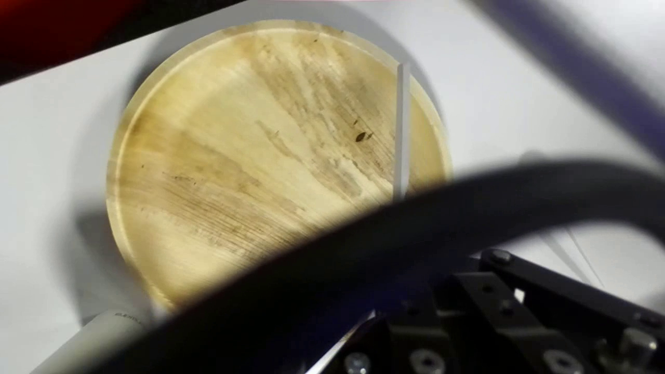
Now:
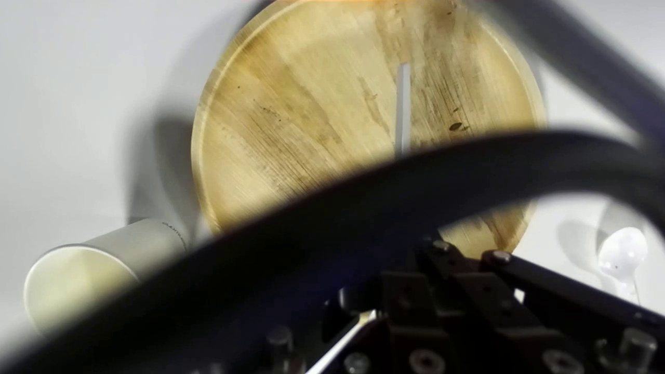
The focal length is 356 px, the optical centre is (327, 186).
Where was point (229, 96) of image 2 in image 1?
[136, 178]
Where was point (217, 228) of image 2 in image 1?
[170, 304]
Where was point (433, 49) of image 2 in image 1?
[314, 75]
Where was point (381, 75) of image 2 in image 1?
[275, 112]
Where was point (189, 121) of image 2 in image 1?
[105, 215]
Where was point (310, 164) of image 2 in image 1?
[239, 213]
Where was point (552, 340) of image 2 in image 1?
on the gripper
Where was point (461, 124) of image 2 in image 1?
[365, 134]
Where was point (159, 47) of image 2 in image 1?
[51, 150]
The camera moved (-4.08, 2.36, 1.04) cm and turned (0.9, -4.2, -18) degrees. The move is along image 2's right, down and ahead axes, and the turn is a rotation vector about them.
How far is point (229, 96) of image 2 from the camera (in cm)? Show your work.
Match in image 1: (136, 178)
Lens distortion: small
Without the rotation = (136, 178) rotated by (-0.9, 4.2, 18) degrees = (179, 131)
Shift in x = 179 − 229 = -50 px
Pixels from centre = 179 − 327 = -148 px
Depth = (focal length × move right − pixels from centre × move ahead) / shift = (356 × (-4.08) − (-148) × 1.04) / (-50) = (-1452.48 − (-153.92)) / (-50) = -1298.56 / (-50) = 26.0 cm
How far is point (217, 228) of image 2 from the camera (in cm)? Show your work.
Match in image 1: (170, 304)
Lens distortion: small
Without the rotation = (170, 304) rotated by (-0.9, 4.2, 18) degrees = (171, 257)
Shift in x = 171 − 217 = -46 px
Pixels from centre = 171 − 327 = -156 px
Depth = (focal length × move right − pixels from centre × move ahead) / shift = (356 × (-4.08) − (-156) × 1.04) / (-46) = (-1452.48 − (-162.24)) / (-46) = -1290.24 / (-46) = 28.0 cm
